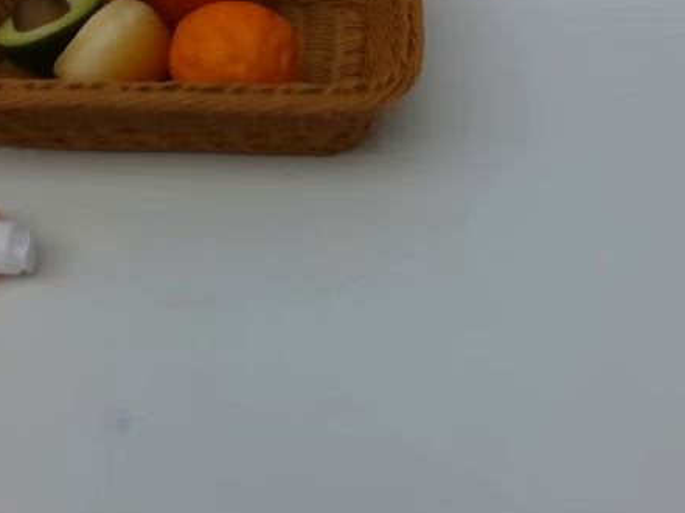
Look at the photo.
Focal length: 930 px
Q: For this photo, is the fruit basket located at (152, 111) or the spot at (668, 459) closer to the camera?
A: spot at (668, 459)
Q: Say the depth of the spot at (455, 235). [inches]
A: 19.9
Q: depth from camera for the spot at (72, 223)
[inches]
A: 20.4
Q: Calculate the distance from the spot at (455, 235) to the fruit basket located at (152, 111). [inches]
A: 6.8
